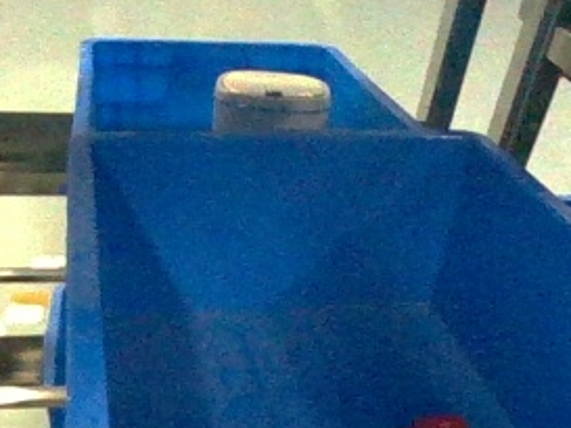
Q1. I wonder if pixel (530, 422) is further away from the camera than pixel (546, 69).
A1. nope

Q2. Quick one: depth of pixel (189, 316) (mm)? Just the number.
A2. 755

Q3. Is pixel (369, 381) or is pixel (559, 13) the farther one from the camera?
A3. pixel (559, 13)

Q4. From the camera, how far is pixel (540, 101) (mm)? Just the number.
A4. 1110

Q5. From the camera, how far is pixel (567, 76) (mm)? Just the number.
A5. 1095

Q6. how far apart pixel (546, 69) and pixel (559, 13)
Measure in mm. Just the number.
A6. 69

